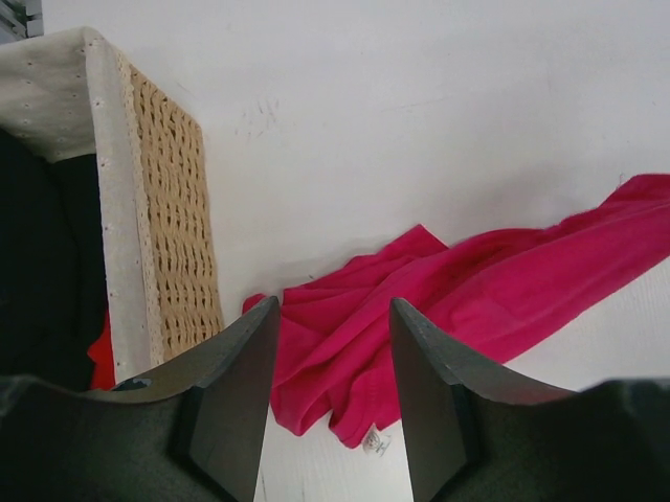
Operator: After going 60 mm forward, am I still short of the black garment at 40,344? Answer yes or no.
Robot: yes
Operator: How far ahead along the tool axis is the woven wicker basket at 75,99 from the TCP, in millimetres? No need to be exact.
Robot: approximately 264 mm
Operator: In which direction and by how much should the end effector translate sideways to align with the woven wicker basket at 75,99, in millimetres? No need to be exact.
Robot: left by 237 mm
Operator: can u tell if the black garment at 40,344 is left or right of gripper
Robot: left
Operator: Which way should I jog the tool to line it up with the pink cloth at 500,290, left or right?
Robot: right
Operator: how far do I still have to push forward to be even with the pink cloth at 500,290
Use millimetres. No need to be exact.
Robot: approximately 102 mm
